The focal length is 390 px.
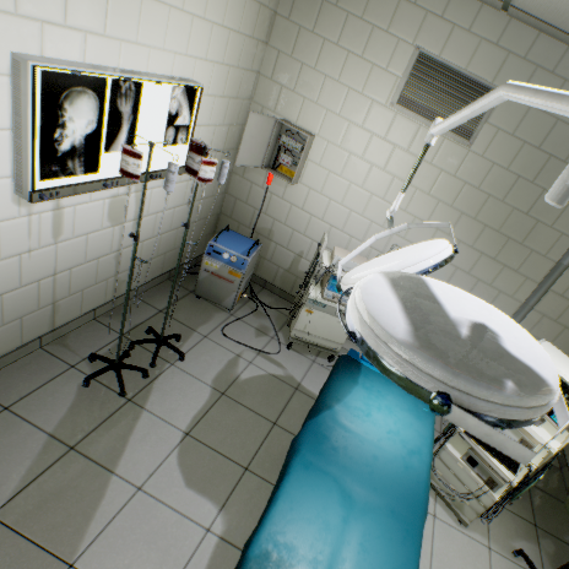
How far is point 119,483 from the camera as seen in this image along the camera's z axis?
244 centimetres

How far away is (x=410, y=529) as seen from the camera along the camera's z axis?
70.0 inches

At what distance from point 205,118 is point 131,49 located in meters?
1.03

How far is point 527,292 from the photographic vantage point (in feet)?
12.2

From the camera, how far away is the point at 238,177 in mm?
4545

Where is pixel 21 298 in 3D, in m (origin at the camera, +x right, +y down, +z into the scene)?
(-1.69, 0.11, 2.77)

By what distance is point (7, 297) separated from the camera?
2673mm

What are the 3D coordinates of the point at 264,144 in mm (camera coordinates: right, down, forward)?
(-170, -1363, 4076)

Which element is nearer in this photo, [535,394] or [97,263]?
[535,394]

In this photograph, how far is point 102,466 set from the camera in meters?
2.50

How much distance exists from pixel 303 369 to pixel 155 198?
2053mm

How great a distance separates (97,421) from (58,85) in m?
2.00

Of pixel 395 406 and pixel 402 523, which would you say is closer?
pixel 402 523

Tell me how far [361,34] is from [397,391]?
3075 millimetres

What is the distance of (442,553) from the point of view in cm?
265

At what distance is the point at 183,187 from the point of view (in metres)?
3.84

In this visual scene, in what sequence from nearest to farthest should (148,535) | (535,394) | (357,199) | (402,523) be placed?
(535,394) → (402,523) → (148,535) → (357,199)

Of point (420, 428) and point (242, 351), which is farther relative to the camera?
point (242, 351)

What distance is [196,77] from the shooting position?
3.28 metres

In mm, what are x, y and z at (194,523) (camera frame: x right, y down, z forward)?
(-548, 1478, 2365)

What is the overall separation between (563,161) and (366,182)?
174 centimetres

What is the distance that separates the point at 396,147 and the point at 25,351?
351cm

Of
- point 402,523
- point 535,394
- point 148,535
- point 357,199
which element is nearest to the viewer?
point 535,394
